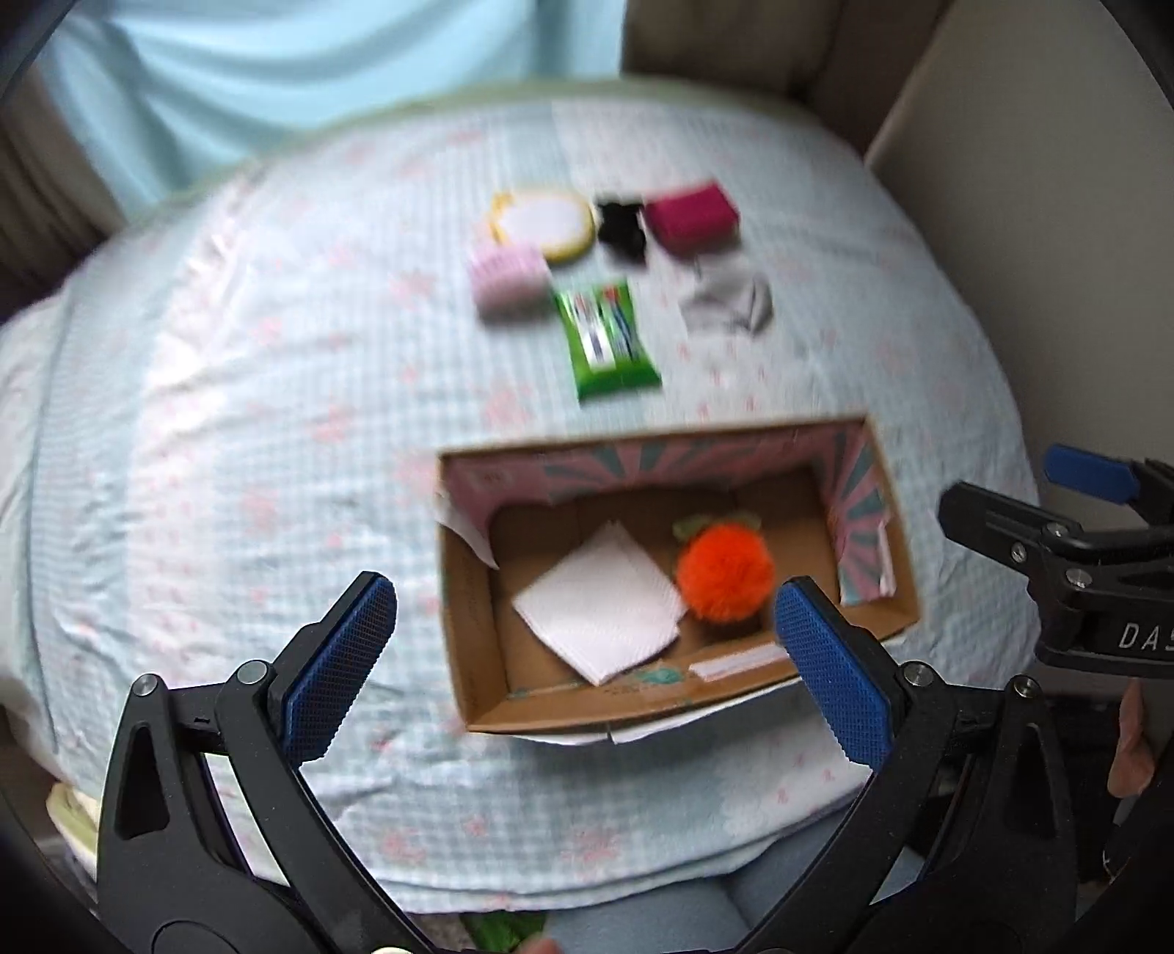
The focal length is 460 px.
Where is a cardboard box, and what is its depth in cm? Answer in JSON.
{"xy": [519, 508], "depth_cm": 34.6}
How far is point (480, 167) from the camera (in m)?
0.467
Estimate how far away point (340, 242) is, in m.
0.423
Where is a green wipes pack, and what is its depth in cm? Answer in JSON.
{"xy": [609, 359], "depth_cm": 37.6}
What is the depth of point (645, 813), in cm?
27.1
